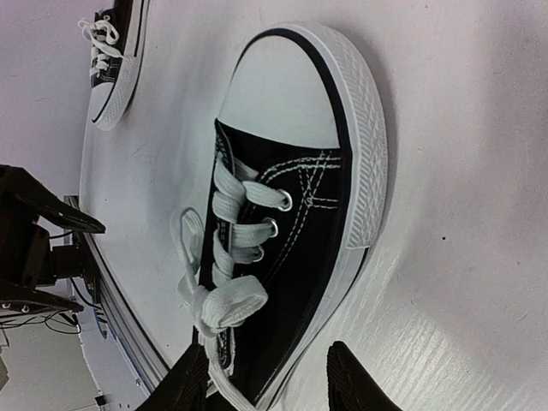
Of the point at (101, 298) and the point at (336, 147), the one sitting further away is the point at (101, 298).
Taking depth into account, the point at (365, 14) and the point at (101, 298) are 20.4 inches apart.
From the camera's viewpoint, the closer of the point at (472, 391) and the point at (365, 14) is the point at (472, 391).
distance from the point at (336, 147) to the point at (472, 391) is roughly 4.7 inches
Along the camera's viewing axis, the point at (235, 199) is 4.9 inches out.
